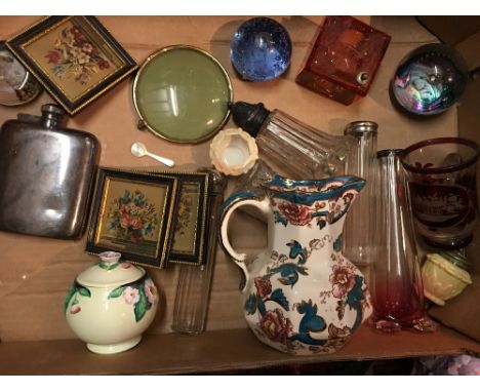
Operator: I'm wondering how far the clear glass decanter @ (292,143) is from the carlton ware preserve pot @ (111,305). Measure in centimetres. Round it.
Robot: Roughly 26 centimetres
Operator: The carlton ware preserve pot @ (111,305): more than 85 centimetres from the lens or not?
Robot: Nope
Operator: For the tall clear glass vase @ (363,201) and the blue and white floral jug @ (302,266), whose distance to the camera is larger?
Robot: The tall clear glass vase
